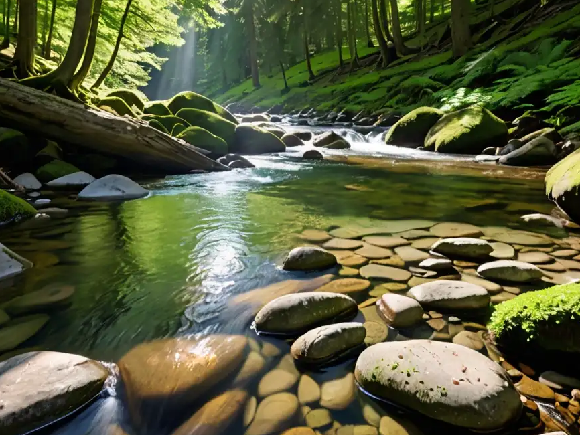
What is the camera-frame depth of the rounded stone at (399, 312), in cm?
221.7
